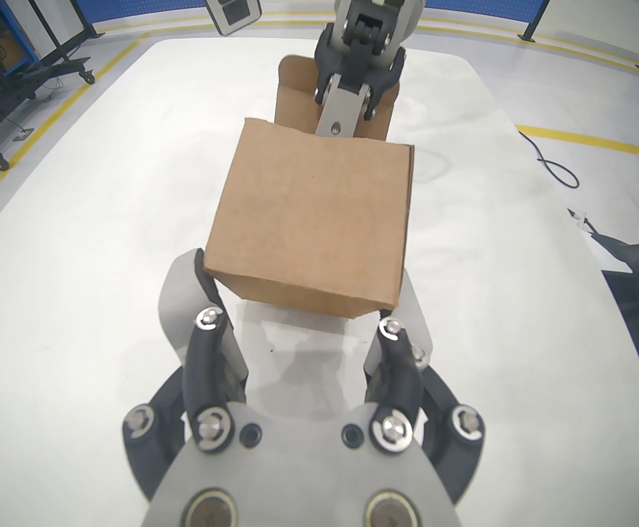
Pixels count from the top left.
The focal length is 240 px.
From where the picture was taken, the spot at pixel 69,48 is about 204.0 centimetres away.
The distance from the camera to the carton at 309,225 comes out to 9.9 centimetres.
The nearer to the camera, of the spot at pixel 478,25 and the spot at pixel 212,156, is the spot at pixel 212,156.
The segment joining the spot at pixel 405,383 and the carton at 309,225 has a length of 6.6 centimetres.
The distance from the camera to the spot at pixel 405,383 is 7.0 centimetres.
